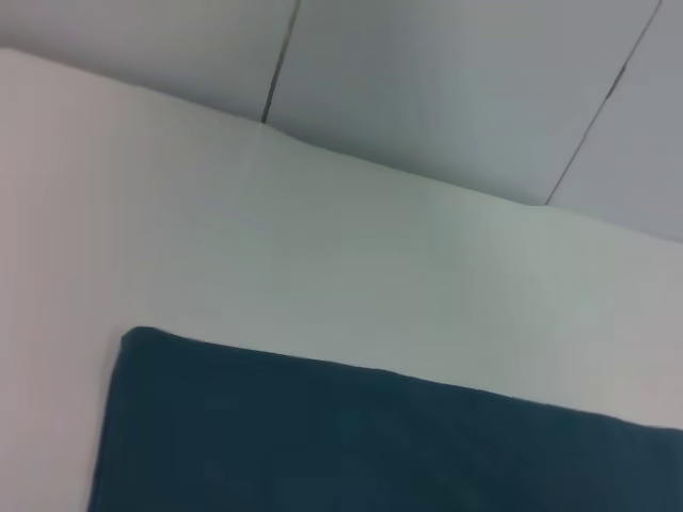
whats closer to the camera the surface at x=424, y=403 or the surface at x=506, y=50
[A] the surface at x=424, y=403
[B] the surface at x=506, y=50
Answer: A
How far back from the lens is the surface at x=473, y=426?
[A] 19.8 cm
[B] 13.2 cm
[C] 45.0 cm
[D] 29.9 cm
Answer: C
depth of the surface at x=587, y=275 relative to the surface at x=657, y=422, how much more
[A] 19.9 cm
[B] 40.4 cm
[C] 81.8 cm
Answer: A
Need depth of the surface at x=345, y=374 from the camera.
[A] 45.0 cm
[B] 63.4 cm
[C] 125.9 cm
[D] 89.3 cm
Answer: A
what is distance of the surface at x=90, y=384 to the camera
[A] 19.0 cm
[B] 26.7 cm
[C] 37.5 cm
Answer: C
